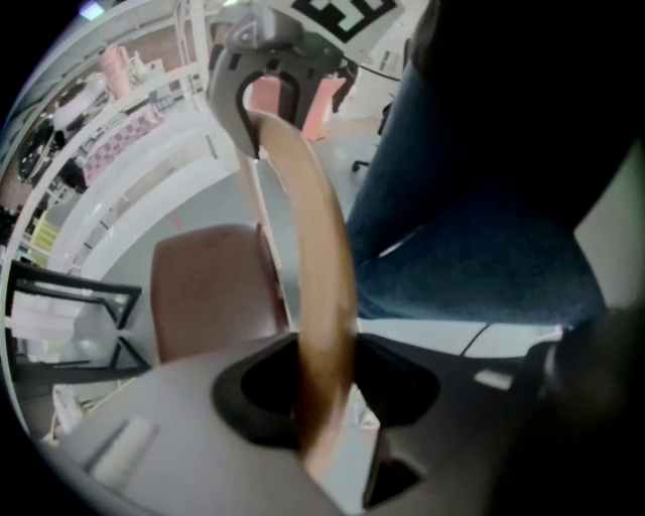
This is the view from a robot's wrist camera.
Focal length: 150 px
Operator: Please tell me the depth of the rail at <324, 301> as seen from the camera. Answer in cm.
Robot: 7.4
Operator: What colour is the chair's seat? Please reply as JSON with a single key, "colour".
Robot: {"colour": "brown"}
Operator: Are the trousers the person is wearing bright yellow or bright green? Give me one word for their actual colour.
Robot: Blue
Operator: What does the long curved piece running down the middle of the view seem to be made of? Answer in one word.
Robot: Wood
